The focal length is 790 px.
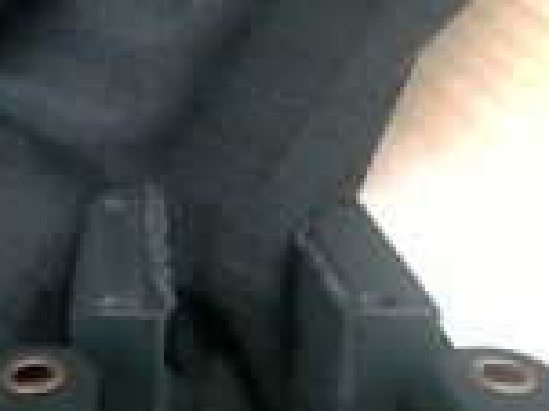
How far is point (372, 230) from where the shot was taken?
0.298 feet

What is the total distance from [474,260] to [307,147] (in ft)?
0.149

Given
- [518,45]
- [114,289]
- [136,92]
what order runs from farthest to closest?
1. [518,45]
2. [136,92]
3. [114,289]

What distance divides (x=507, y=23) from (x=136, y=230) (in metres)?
0.085

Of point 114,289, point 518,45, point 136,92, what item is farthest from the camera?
point 518,45

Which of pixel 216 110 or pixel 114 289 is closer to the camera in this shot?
pixel 114 289

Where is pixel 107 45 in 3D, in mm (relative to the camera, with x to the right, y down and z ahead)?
(-23, -22, 106)

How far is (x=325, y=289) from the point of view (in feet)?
0.268

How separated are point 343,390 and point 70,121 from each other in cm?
4.7

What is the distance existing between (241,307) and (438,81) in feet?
0.212

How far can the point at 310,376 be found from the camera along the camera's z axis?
0.086 metres

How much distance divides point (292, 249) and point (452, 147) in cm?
5.2

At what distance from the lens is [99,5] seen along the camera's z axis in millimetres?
111

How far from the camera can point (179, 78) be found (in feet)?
0.328

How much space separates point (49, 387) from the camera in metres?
0.067

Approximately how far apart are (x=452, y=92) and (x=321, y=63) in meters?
0.044

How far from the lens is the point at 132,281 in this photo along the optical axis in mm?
78

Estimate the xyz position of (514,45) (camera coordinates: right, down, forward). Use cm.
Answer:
(4.0, -2.7, 14.1)

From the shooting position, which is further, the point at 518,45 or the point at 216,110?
the point at 518,45

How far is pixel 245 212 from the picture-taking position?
3.79 inches

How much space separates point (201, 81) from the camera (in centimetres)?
10.2

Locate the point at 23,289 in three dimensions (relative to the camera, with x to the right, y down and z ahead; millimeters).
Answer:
(-30, 10, 92)
